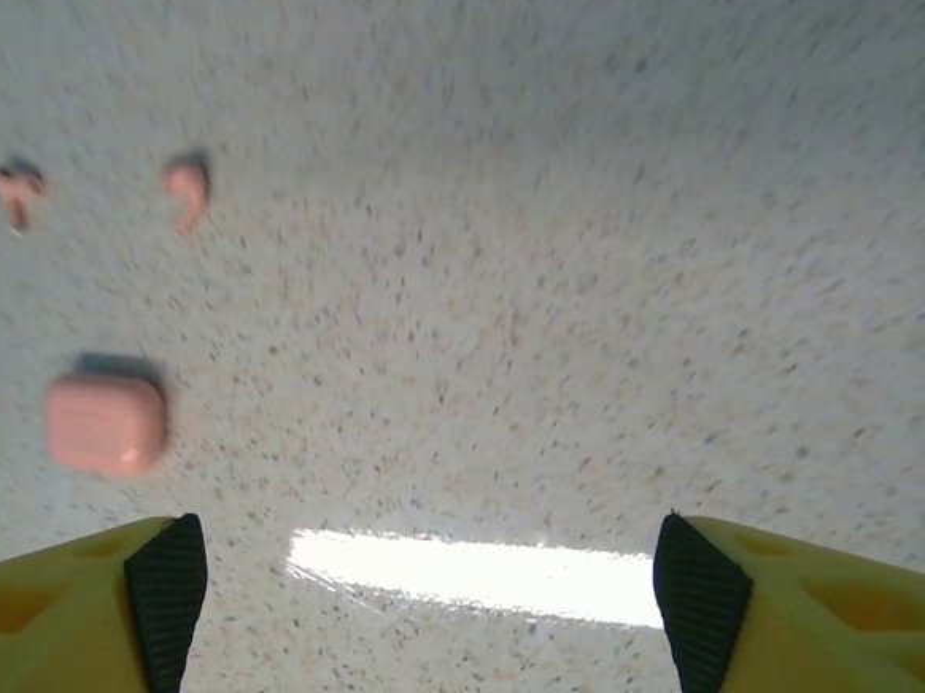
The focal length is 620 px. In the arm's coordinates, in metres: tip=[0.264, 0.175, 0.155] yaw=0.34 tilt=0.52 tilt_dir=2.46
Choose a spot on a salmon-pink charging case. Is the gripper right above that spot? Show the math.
Salmon-pink charging case: pixel (104, 418)
Spot straight below the gripper: (540, 400)
Error right in the image ≈ -0.187 m
Error up in the image ≈ -0.011 m
Image right, in the arm's axes = (cos(yaw), sin(yaw)) = (cos(0.34), sin(0.34)) = (0.943, 0.333)
Image up, in the arm's axes = (-sin(yaw), cos(yaw)) = (-0.333, 0.943)
Move = error right * image right + error up * image up = -0.187 * (0.943, 0.333) + (-0.011) * (-0.333, 0.943) = (-0.173, -0.073) m
Goal = tip + move = (0.264, 0.175) + (-0.173, -0.073) = (0.091, 0.102) m
Length of the move = sqrt((-0.173)^2 + (-0.073)^2) = 0.188 m
Lined up (within 0.02 m)? 0.188 >= 0.02, so no
